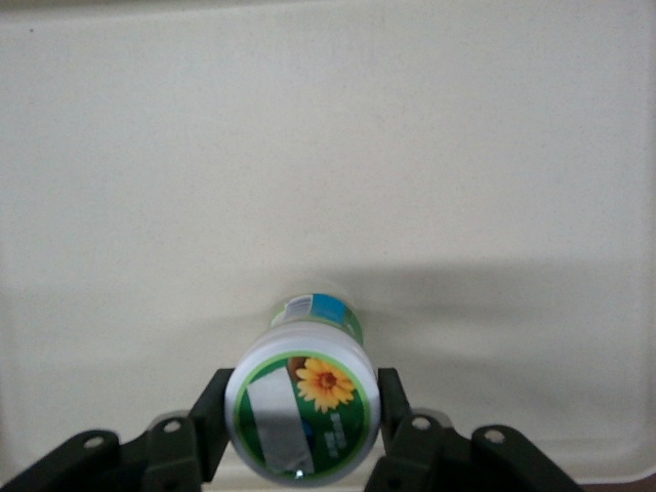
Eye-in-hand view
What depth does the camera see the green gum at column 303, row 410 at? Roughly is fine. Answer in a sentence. From where the picture was taken, the green gum at column 303, row 410 is about 5 inches away.
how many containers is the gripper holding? there's just one container between the fingers.
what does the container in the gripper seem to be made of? probably plastic
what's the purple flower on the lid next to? the flower on the lid is actually yellow-orange, not purple, and it's next to a whitish strip.
